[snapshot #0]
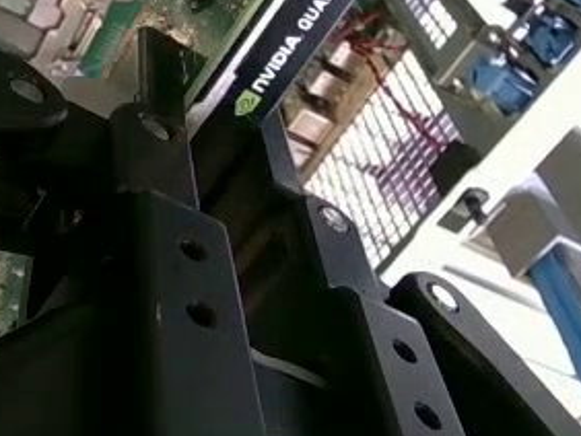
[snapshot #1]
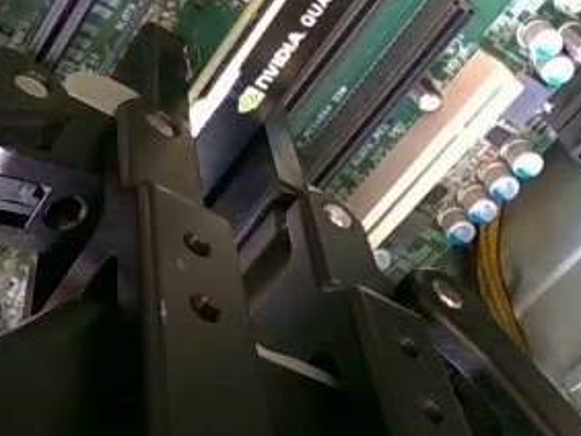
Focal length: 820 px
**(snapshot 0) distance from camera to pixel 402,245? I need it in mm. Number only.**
294

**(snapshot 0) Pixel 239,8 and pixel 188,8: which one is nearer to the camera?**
pixel 239,8

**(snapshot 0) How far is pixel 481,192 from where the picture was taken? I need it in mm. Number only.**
278

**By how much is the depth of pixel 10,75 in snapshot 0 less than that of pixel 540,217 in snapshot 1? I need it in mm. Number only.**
137

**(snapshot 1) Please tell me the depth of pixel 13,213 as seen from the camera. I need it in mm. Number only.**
104

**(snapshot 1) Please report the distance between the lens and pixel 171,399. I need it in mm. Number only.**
70

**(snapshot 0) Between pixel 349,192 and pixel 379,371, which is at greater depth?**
pixel 349,192

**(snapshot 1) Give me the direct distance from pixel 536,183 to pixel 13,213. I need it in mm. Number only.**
176

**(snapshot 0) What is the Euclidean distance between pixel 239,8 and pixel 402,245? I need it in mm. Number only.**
171

